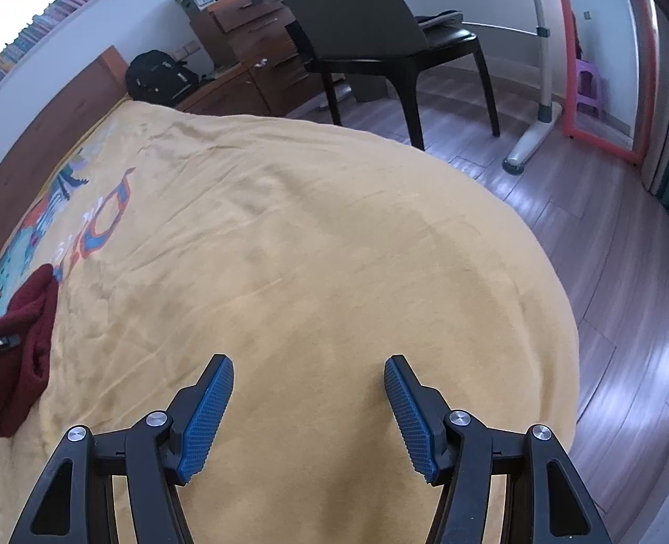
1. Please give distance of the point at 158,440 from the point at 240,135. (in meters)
0.375 meters
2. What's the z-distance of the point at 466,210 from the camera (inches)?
7.0 inches
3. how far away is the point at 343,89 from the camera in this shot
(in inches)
61.6 inches
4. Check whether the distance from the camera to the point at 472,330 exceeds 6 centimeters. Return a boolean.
true
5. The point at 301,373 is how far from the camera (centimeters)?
13.7 centimeters
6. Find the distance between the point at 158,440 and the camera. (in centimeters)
5.9 centimeters
